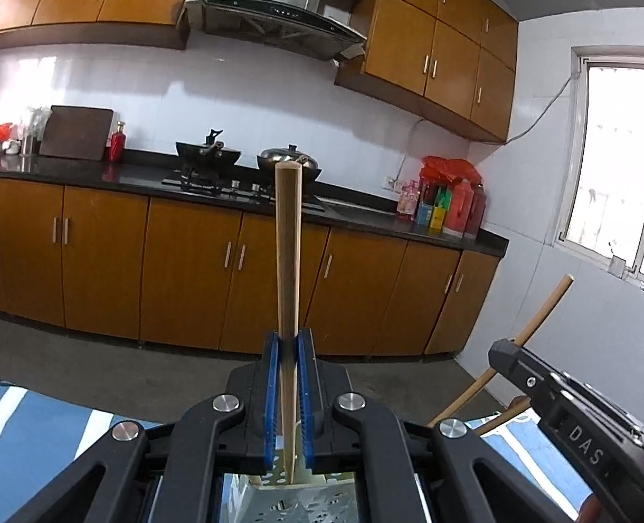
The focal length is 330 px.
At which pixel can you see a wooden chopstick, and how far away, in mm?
(288, 252), 102 mm

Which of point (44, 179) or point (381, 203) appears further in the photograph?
point (381, 203)

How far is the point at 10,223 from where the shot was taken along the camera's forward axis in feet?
2.973

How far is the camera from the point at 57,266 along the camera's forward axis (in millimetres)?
1053

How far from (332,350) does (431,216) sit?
1.043 metres

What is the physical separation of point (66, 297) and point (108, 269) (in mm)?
277

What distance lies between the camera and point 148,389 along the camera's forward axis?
111.3cm

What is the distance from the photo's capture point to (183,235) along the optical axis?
3.977 ft

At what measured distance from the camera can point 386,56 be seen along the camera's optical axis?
4.645ft

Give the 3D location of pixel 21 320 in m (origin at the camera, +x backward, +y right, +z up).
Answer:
(-1.080, -1.474, -0.308)

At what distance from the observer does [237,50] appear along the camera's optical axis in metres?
1.500

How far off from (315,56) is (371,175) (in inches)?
32.16

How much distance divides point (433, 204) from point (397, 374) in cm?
110.4

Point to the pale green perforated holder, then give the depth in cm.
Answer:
(290,516), 20.8 cm

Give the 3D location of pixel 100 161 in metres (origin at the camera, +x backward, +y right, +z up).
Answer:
(-1.393, -1.176, 0.542)

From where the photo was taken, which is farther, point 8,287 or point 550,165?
point 550,165

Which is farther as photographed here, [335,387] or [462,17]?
[462,17]

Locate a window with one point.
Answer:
[633, 210]

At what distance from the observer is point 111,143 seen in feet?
4.521

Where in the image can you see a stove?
(216, 183)

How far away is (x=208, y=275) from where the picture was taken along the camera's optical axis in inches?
51.37
